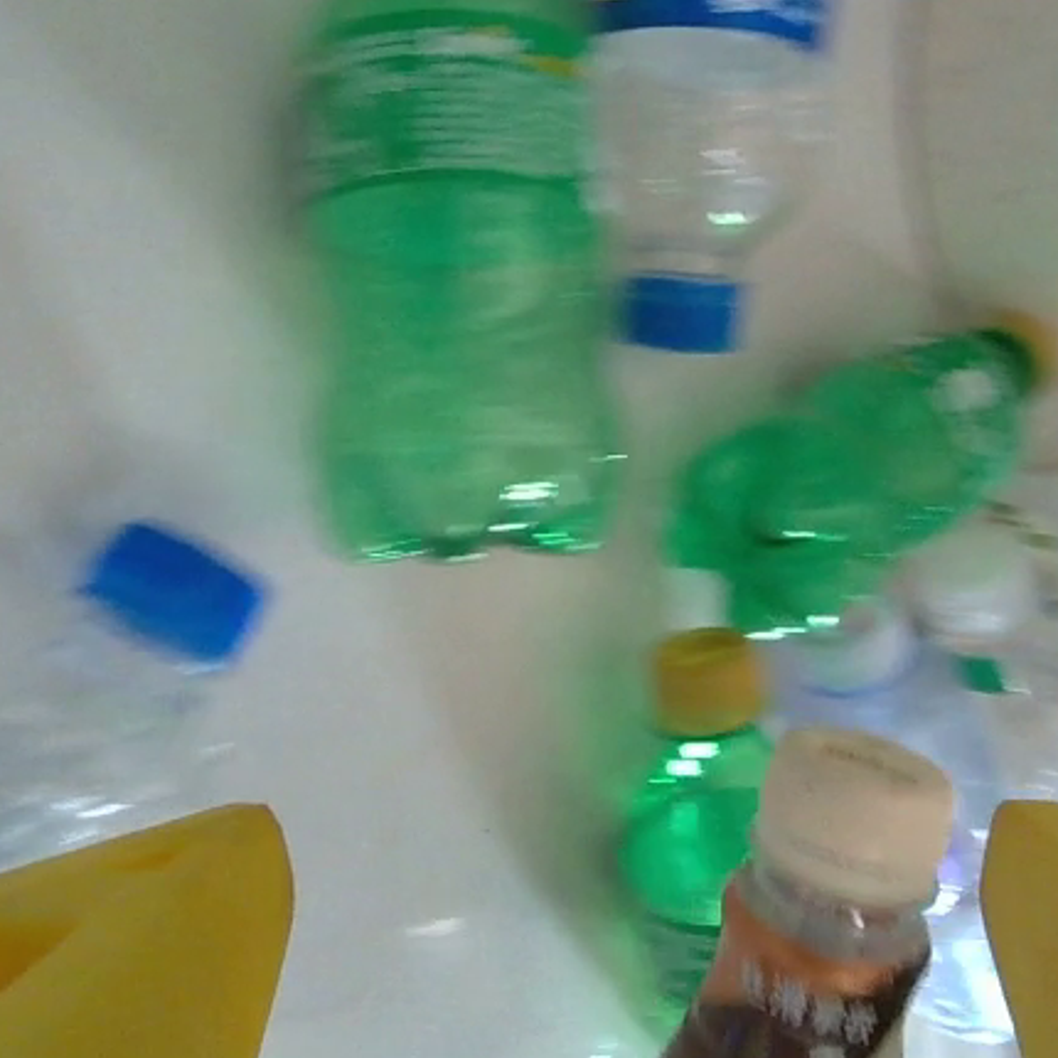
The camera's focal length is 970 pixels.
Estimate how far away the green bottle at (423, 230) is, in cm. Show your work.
Physical size ≈ 5.4 cm
Opposite edges: (312, 238), (597, 220)
Size in pixels = √((597 − 312)² + (238 − 220)²) = 286 px
Depth = focal length × physical size / size in pixels = 970 × 5.4 / 286 = 18.3 cm
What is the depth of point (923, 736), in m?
0.289
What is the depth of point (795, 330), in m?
0.310
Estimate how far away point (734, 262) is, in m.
0.246
